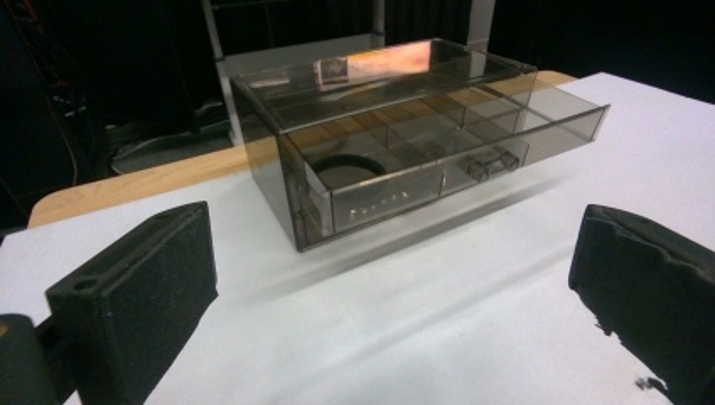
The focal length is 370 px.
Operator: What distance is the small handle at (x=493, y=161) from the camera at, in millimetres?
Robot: 234
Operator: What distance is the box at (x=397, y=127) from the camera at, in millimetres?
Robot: 272
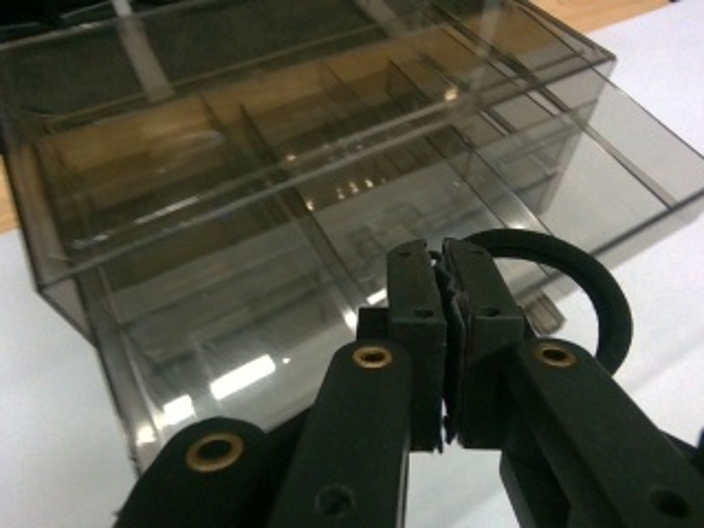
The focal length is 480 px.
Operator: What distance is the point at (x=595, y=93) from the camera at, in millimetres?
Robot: 209
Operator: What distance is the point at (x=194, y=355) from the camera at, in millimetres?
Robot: 219
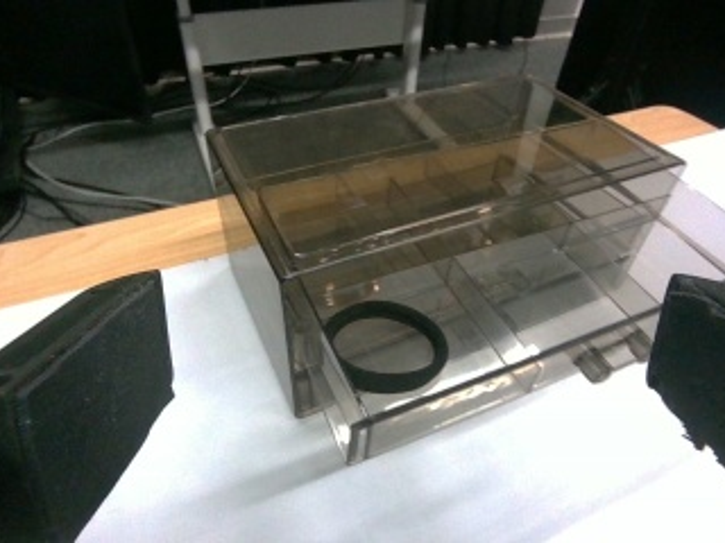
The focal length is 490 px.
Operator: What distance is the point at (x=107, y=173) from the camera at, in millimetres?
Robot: 1595
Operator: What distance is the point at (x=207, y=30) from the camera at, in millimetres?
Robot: 1474
